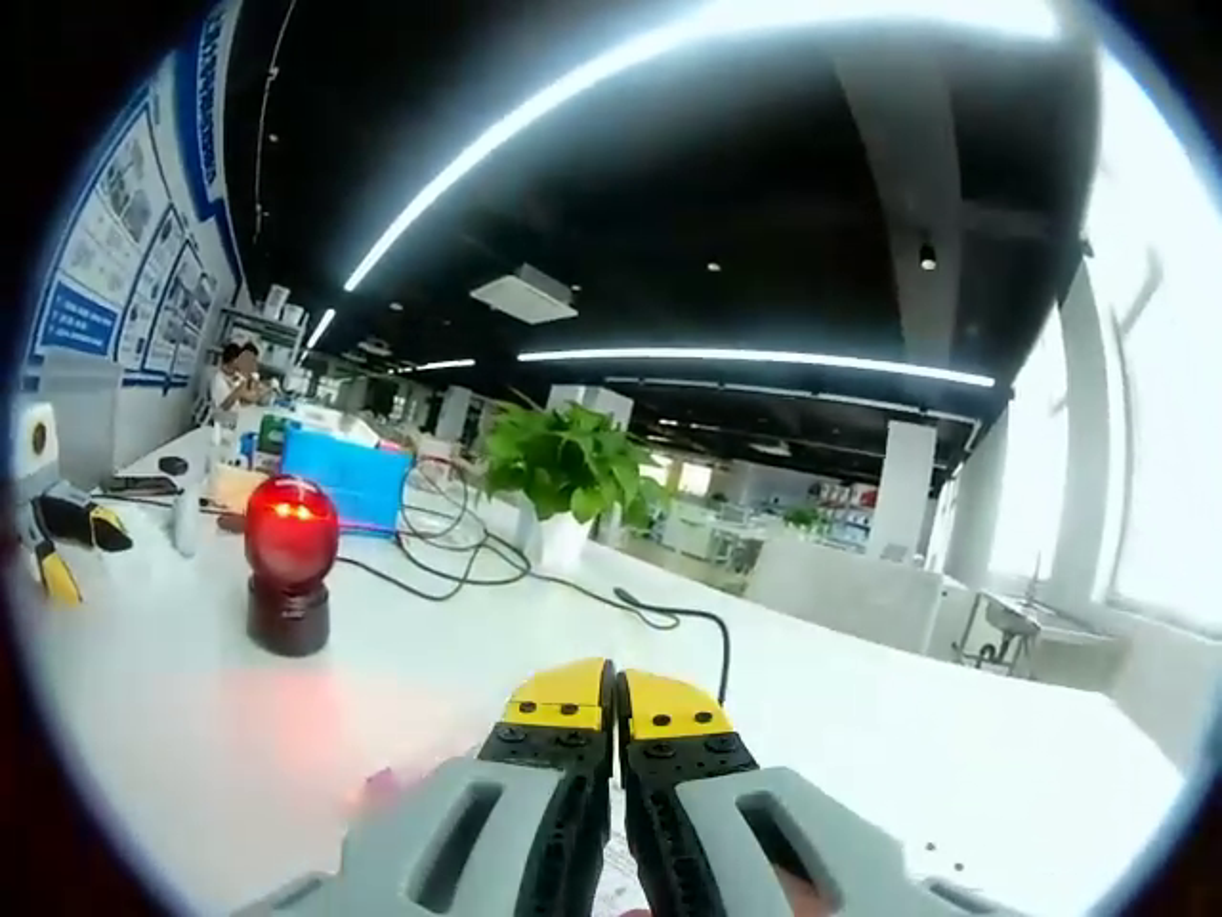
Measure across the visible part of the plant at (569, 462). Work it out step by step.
True size: about 27.2 cm
Edges: (489, 459), (641, 465)
Size in the image = sqrt((641 - 489)^2 + (465 - 459)^2) = 152 px
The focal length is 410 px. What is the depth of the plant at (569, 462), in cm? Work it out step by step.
Depth = focal length * true size / size in the image = 410 * 27.2 / 152 = 73.4 cm
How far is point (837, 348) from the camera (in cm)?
337.6
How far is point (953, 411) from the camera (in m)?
3.66
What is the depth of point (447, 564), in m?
0.57
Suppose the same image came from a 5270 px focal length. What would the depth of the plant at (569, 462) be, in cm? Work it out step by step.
Depth = focal length * true size / size in the image = 5270 * 27.2 / 152 = 943.1 cm
